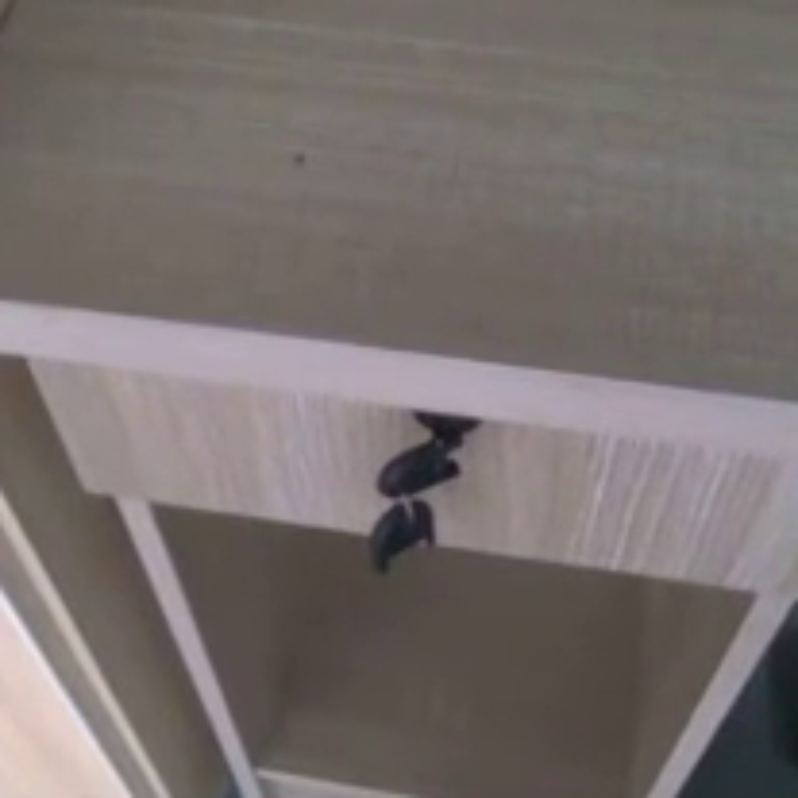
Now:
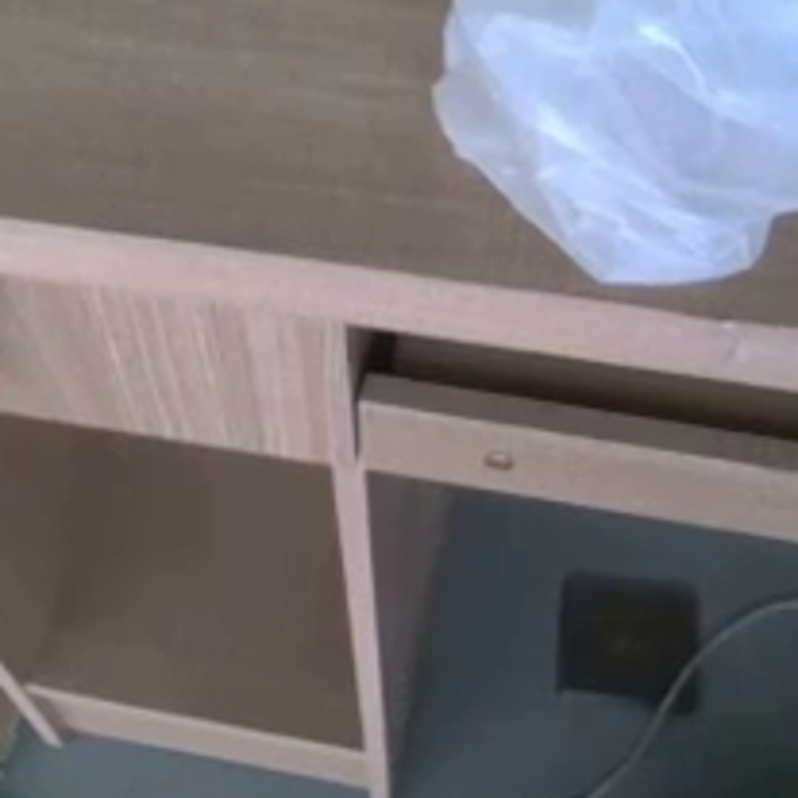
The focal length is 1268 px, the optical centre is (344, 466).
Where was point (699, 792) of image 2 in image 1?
out of view
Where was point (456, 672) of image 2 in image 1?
hidden
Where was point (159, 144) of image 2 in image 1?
[728, 286]
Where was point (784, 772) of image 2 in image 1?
out of view
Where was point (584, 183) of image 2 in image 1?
out of view
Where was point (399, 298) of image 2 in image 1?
out of view
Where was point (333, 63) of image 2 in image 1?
out of view
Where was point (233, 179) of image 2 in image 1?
out of view
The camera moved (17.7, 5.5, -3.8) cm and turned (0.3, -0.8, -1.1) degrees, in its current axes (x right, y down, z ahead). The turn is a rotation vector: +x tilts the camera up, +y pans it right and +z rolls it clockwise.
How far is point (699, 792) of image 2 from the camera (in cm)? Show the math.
Same point in image 1: out of view, so can't triangulate
Depth ≈ 97.2 cm
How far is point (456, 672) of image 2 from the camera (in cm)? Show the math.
Same point in image 1: hidden, so can't triangulate
Depth ≈ 103.3 cm
